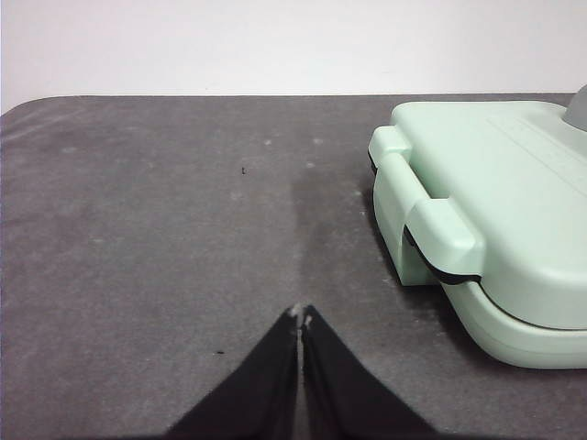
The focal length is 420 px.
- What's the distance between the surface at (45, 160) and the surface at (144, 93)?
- 25.2 centimeters
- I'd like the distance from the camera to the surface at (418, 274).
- 28.6 centimeters
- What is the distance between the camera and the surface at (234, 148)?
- 50.8 centimeters
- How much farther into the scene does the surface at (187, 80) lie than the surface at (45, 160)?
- 20.2 centimeters
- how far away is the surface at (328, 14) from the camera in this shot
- 64.0 centimeters
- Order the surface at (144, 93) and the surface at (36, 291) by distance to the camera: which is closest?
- the surface at (36, 291)
